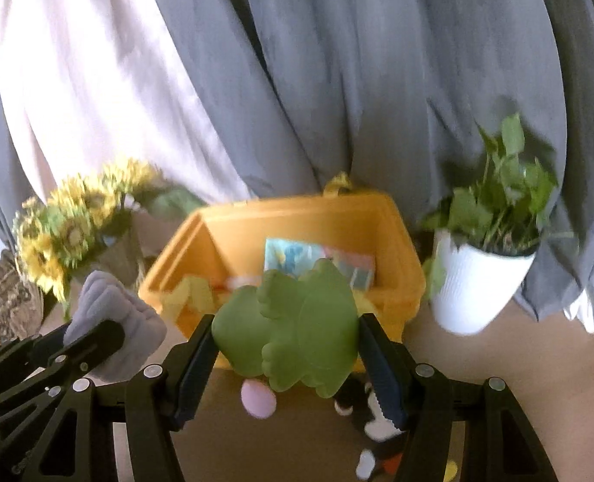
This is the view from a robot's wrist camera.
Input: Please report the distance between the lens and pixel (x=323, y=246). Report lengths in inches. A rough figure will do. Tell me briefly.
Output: Roughly 15 inches from the viewpoint.
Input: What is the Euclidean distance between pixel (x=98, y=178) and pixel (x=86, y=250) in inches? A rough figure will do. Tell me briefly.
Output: Straight line: 5 inches.
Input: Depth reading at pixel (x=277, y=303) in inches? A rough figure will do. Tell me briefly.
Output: It's 4 inches away.
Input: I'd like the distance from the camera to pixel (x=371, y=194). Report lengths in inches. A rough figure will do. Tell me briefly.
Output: Pixel (x=371, y=194) sits about 14 inches away.
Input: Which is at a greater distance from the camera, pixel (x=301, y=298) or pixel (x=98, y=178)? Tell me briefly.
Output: It's pixel (x=98, y=178).
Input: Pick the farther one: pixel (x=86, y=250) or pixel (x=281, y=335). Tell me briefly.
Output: Pixel (x=86, y=250).
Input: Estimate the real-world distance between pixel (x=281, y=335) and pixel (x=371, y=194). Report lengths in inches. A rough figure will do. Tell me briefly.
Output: That's roughly 12 inches.
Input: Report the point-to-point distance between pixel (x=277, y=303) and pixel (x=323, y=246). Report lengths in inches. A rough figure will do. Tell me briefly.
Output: Straight line: 12 inches.
